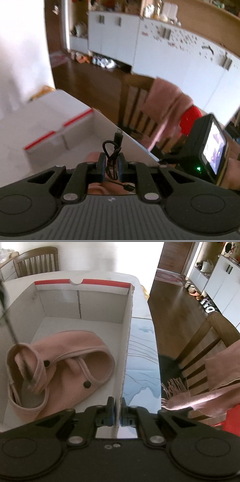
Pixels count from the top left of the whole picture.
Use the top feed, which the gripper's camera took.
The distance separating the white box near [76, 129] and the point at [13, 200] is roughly 30.8 centimetres.
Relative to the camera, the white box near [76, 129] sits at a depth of 34.3 centimetres.
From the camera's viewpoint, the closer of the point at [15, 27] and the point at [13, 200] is the point at [13, 200].
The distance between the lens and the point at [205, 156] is 12.7 centimetres.
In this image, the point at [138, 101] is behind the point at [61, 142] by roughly 39.1 centimetres.
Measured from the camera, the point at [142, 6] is 132.7 centimetres away.
